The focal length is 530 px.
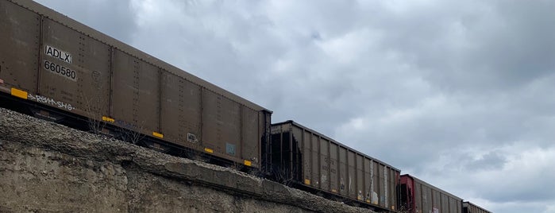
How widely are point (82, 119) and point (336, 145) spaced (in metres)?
10.8

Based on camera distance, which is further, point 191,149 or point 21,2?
point 191,149

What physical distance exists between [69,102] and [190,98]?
3.87 meters

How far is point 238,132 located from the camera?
51.3 feet

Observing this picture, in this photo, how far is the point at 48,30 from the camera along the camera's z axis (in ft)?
33.8

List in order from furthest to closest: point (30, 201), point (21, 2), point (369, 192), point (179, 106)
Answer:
1. point (369, 192)
2. point (179, 106)
3. point (21, 2)
4. point (30, 201)

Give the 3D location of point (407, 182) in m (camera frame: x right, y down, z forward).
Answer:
(6.09, 3.54, 24.67)

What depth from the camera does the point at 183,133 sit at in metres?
13.5

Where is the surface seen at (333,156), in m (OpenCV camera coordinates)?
(2.03, 1.84, 19.23)

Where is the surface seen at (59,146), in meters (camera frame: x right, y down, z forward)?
(-2.44, 0.45, 5.91)

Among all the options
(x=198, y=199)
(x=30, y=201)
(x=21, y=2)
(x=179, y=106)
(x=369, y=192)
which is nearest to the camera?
(x=30, y=201)

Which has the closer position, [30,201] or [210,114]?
[30,201]

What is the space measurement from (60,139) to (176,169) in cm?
172

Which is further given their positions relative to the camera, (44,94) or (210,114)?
(210,114)

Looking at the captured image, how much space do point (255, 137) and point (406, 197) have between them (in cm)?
1092

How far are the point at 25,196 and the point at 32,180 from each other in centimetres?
18

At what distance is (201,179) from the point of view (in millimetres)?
7535

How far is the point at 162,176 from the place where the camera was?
709 centimetres

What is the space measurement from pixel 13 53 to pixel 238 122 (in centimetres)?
732

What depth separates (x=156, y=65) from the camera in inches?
518

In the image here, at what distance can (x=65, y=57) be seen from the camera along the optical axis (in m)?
10.6

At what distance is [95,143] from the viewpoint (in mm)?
6336

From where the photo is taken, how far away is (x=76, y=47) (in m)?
10.9
